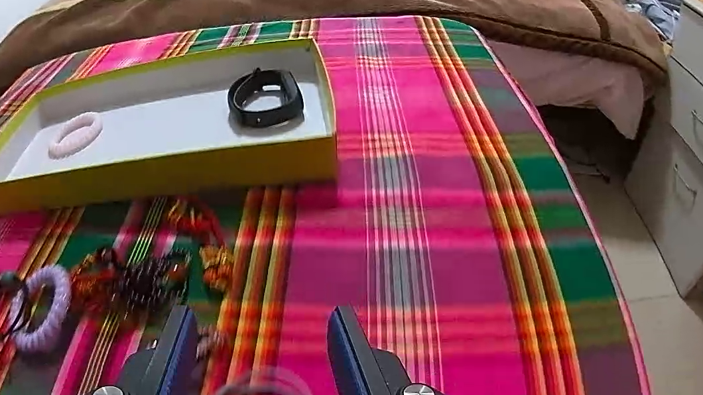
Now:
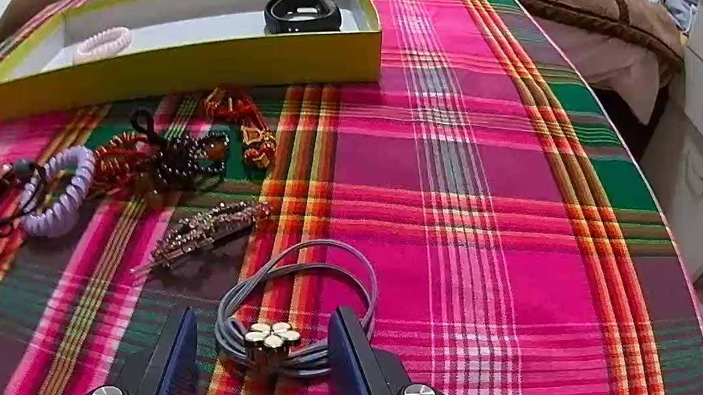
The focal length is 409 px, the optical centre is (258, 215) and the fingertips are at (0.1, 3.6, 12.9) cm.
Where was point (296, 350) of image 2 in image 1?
out of view
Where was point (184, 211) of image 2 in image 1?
[152, 332]
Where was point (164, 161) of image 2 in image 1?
[131, 287]
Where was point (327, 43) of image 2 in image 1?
[283, 151]
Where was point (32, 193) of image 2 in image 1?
[19, 310]
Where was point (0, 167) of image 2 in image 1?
out of view
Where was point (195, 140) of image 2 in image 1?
[159, 261]
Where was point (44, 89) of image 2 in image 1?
[21, 191]
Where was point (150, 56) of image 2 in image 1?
[116, 166]
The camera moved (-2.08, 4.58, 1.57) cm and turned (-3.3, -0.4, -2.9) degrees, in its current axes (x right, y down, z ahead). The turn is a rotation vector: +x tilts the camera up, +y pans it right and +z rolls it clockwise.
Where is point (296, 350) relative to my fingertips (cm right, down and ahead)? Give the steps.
Match in image 1: out of view, so can't triangulate
Estimated depth ~ 12.6 cm
Right of the camera = (x - centre x) * depth / focal length = (296 - 258) * 12.6 / 409 = 1.2 cm
Down from the camera = (y - centre y) * depth / focal length = (350 - 215) * 12.6 / 409 = 4.2 cm
Offset = (right, down, depth) - fingertips = (1.2, 4.2, 12.6) - (0.1, 3.6, 12.9) = (1.1, 0.6, -0.3) cm
If I closed now, would that point be between the fingertips? yes
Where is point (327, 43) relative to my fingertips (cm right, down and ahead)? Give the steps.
Match in image 1: (283, 151)
Lens distortion: too large to triangulate
Estimated depth ~ 20.9 cm
Right of the camera ~ 3.8 cm
Down from the camera ~ -9.5 cm
Offset = (right, down, depth) - fingertips = (3.8, -9.5, 20.9) - (0.1, 3.6, 12.9) = (3.7, -13.1, 8.0) cm
If I closed now, would that point be between the fingertips? no
